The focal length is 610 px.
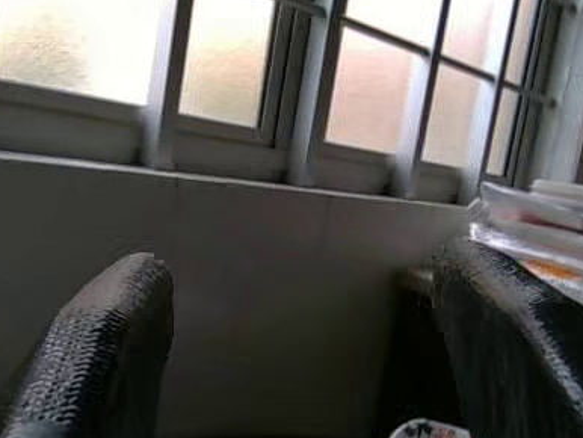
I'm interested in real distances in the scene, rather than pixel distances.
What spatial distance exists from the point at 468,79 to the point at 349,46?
11.21 inches

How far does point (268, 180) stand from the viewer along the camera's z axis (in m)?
0.745

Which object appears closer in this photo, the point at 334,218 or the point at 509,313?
the point at 509,313

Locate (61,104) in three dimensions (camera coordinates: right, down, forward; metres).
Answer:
(-0.211, -0.104, 0.549)

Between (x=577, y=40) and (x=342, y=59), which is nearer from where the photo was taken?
(x=342, y=59)

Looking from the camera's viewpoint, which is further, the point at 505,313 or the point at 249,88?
the point at 249,88

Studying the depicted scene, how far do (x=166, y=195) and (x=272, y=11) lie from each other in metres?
0.307

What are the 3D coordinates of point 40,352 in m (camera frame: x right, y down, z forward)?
(-0.028, 0.015, 0.066)

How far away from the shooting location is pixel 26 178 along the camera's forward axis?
446 mm

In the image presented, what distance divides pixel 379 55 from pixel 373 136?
111 mm

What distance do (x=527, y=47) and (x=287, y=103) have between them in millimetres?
567

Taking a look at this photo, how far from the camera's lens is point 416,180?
2.973ft

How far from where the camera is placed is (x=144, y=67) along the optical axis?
0.602m

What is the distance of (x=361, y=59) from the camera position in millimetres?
832

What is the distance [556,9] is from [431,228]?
60.0cm

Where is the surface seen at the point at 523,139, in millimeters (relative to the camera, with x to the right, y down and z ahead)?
(420, -145, 1152)

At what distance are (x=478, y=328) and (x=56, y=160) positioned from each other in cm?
43.9

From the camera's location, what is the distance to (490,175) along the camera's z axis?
1.087 meters

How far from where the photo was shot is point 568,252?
75.8 centimetres

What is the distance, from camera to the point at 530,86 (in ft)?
3.728

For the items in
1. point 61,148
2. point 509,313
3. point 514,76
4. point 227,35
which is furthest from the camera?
point 514,76

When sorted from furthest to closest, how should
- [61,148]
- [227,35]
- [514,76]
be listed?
[514,76], [227,35], [61,148]

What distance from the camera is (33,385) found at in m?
0.061
